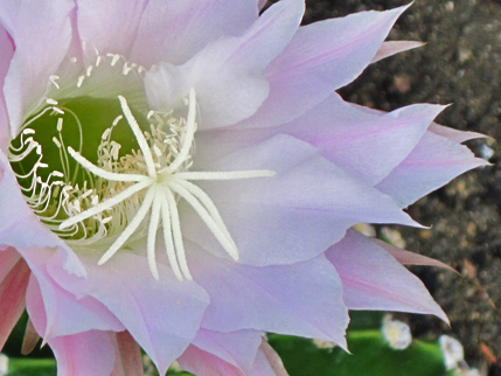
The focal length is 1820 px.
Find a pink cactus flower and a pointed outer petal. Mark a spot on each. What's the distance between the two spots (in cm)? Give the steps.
Pink cactus flower: at (140, 144), depth ≈ 25.2 cm
Pointed outer petal: at (283, 199), depth ≈ 24.8 cm
Offset in the image plane ≈ 2.1 cm
Depth offset = 25.2 − 24.8 = 0.4 cm
Straight-line distance = √(offset in the image plane² + depth offset²) = √(2.1² + 0.4²) = 2.1 cm
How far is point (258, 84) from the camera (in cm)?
24.9
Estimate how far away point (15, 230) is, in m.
0.23
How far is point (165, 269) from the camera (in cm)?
25.4
